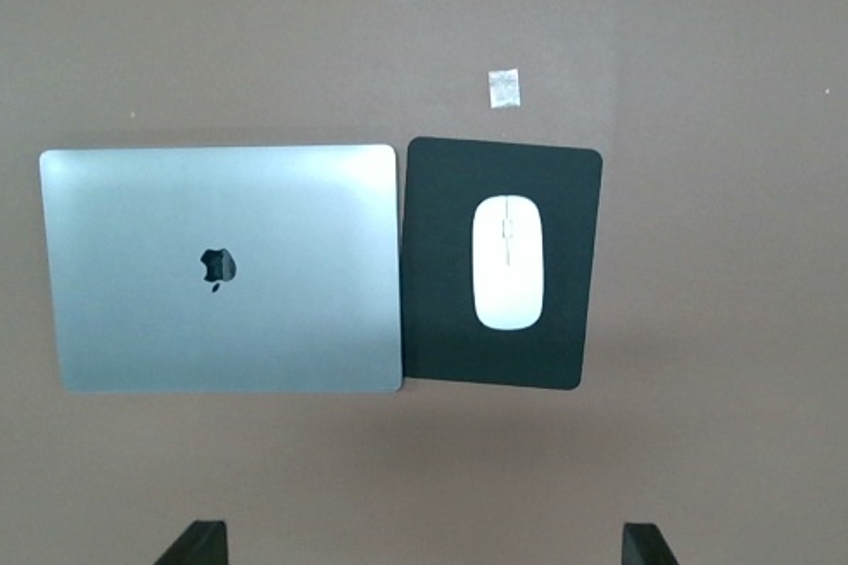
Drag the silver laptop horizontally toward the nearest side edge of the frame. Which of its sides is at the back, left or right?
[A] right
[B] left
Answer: [A] right
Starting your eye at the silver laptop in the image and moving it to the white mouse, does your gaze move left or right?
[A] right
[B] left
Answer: [A] right
